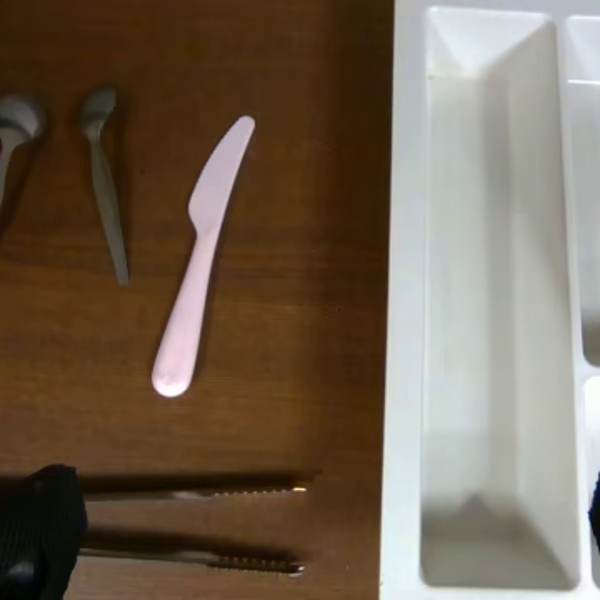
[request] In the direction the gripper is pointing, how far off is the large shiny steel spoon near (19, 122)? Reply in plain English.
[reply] 26.6 cm.
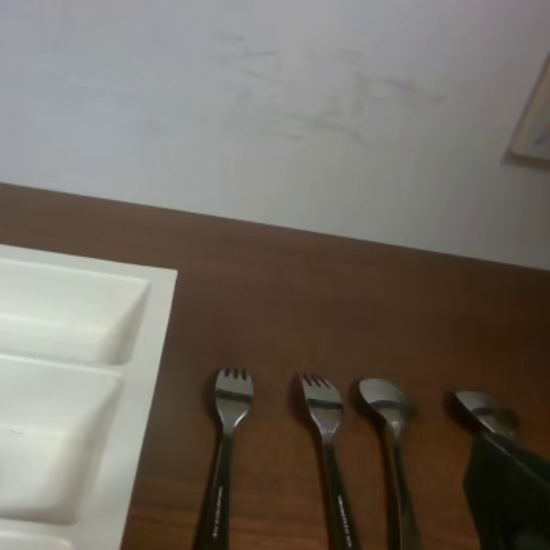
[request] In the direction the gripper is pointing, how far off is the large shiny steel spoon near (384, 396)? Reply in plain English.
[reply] 23.0 cm.
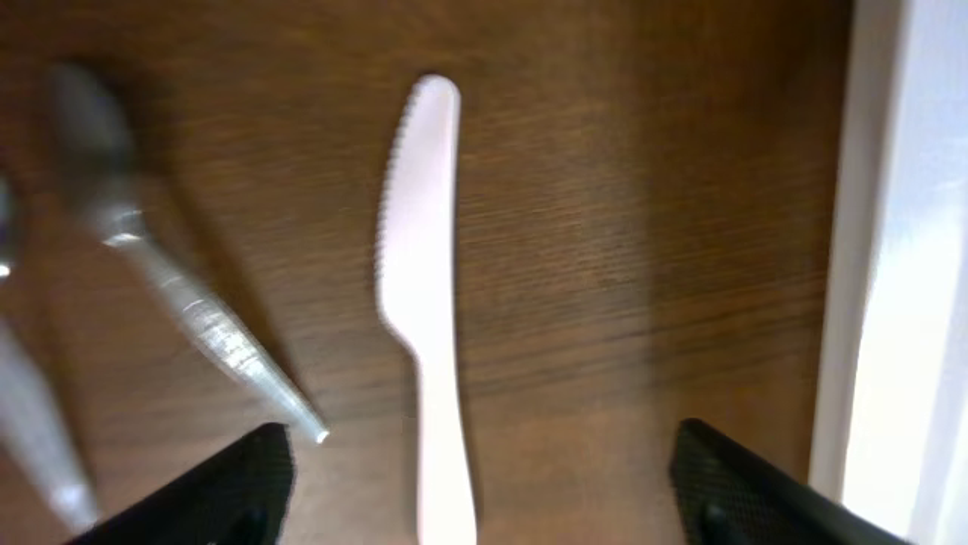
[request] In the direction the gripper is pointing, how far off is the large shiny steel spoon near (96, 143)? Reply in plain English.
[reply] 6.4 cm.
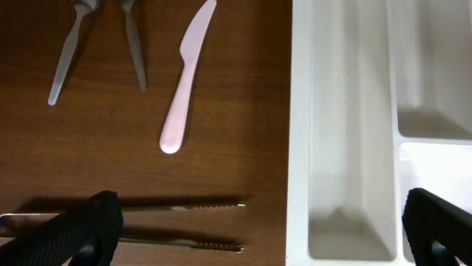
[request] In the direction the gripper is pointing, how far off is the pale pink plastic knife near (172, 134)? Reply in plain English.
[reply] 18.3 cm.
